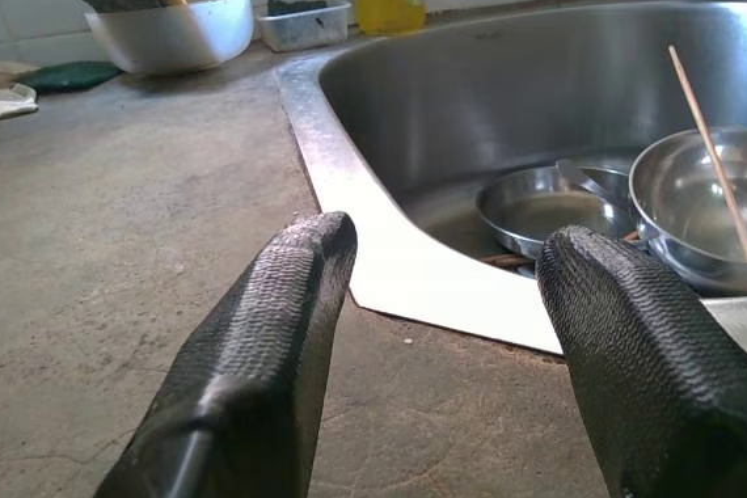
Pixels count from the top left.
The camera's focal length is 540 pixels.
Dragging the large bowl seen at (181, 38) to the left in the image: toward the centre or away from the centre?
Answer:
away from the centre
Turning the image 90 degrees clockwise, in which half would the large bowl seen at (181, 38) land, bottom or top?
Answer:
top
